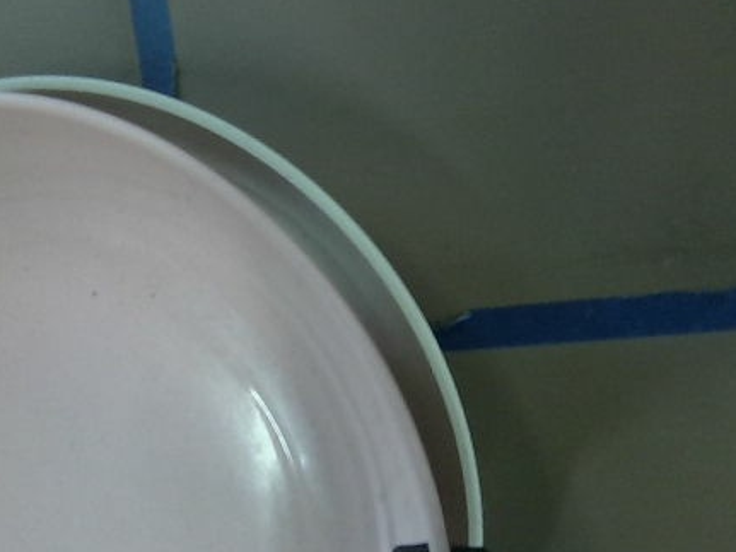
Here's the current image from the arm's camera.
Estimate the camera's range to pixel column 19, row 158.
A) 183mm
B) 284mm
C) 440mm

A

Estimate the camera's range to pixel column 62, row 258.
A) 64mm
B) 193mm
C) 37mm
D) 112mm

B

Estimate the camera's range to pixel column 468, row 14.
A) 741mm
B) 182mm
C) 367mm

B

